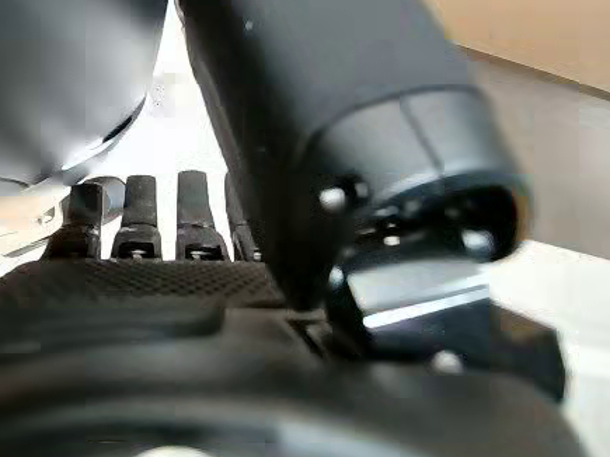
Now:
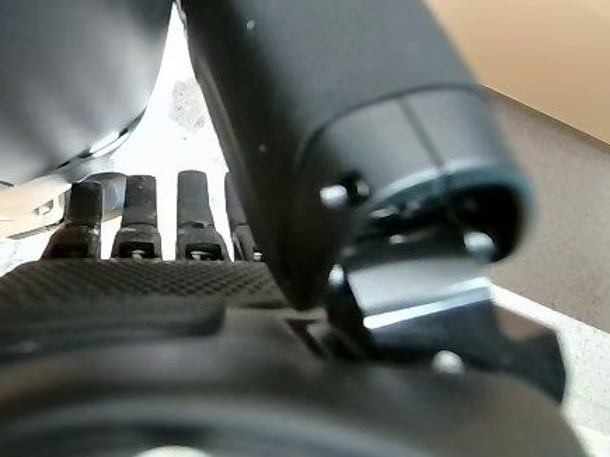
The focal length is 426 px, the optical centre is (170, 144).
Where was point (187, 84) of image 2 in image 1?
[165, 77]
